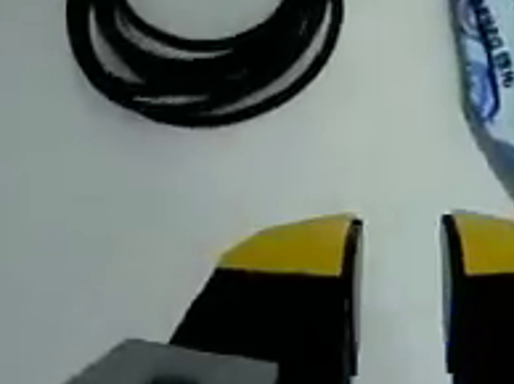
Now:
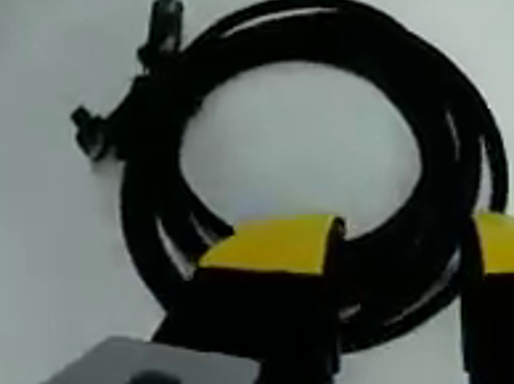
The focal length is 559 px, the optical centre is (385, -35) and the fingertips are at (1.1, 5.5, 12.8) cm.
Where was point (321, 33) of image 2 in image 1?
out of view
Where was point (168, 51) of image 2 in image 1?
out of view
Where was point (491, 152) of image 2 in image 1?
[332, 13]
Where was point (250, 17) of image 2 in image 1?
out of view
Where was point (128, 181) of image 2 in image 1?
out of view
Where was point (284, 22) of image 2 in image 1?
out of view
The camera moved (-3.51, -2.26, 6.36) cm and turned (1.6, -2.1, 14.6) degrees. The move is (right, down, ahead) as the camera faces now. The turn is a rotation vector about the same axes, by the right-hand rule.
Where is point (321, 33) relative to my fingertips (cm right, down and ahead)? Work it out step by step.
In image 1: out of view, so can't triangulate
Depth by eye ≈ 17.0 cm
Right of the camera = (x - centre x) * depth / focal length = (321 - 385) * 17.0 / 559 = -1.9 cm
Down from the camera = (y - centre y) * depth / focal length = (33 - (-35)) * 17.0 / 559 = 2.1 cm
Offset = (right, down, depth) - fingertips = (-1.9, 2.1, 17.0) - (1.1, 5.5, 12.8) = (-3.0, -3.4, 4.2) cm
Between the fingers? no
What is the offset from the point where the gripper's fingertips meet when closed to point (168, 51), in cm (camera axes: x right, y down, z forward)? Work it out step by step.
In image 1: out of view, so can't triangulate
Depth by eye ≈ 16.1 cm
Right of the camera ≈ -6.7 cm
Down from the camera ≈ 2.6 cm
Offset = (right, down, depth) - fingertips = (-6.7, 2.6, 16.1) - (1.1, 5.5, 12.8) = (-7.8, -2.9, 3.3) cm
Between the fingers? no
